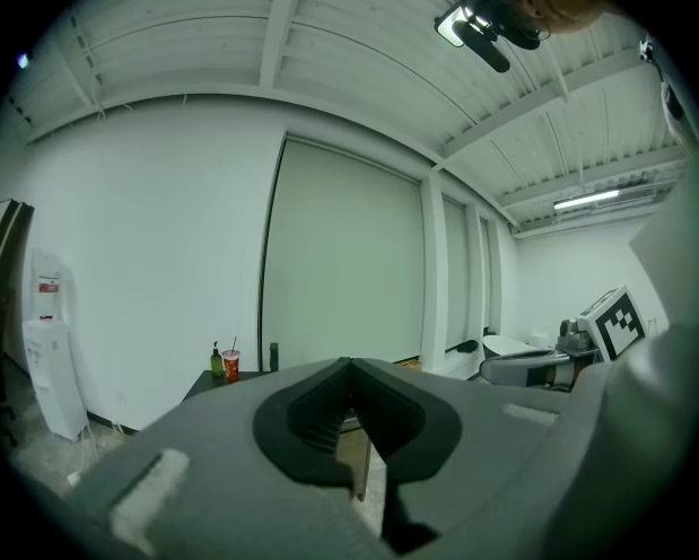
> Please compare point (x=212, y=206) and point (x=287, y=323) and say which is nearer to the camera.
Point (x=212, y=206).
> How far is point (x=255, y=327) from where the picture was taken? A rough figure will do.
Approx. 0.9 m.
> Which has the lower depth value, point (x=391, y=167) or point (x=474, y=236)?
Point (x=391, y=167).
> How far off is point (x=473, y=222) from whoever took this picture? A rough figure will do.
Approx. 2.1 m.
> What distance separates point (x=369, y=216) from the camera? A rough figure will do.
Approx. 1.4 m.
